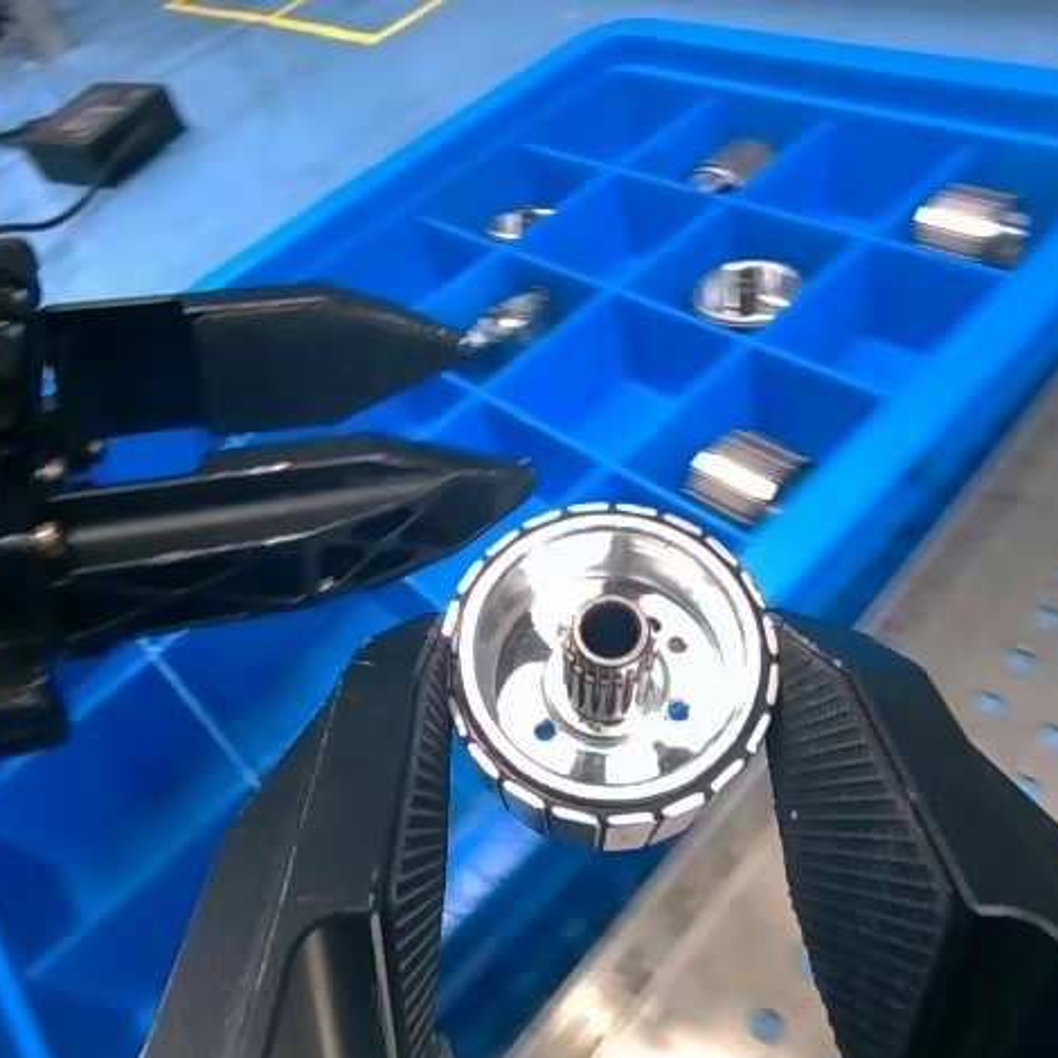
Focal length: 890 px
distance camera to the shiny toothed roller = 9.9 cm
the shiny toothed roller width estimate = 3.9 cm
